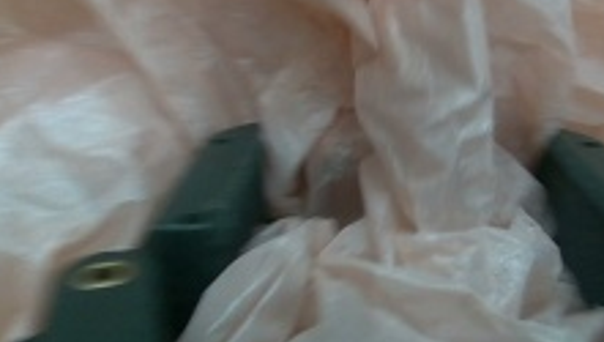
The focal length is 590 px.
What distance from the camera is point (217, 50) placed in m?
0.110

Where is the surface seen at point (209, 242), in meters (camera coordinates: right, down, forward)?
(-0.011, 0.009, 0.075)

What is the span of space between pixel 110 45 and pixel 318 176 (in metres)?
0.048

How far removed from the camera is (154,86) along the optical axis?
10.7 cm

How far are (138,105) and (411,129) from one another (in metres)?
0.050

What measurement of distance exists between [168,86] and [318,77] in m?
0.027

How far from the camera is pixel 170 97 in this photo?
0.348ft

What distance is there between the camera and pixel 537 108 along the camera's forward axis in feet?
0.323

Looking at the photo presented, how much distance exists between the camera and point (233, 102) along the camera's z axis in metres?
0.107

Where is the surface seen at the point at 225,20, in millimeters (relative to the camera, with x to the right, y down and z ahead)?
(-14, -28, 110)

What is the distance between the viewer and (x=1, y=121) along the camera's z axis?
10.6 cm

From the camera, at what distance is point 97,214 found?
0.097 metres

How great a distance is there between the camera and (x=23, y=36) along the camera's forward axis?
116 millimetres

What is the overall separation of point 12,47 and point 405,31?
7.5cm

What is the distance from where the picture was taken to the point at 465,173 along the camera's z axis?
8.5cm

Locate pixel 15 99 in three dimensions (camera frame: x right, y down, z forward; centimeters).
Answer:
(-5.0, -1.2, 10.8)
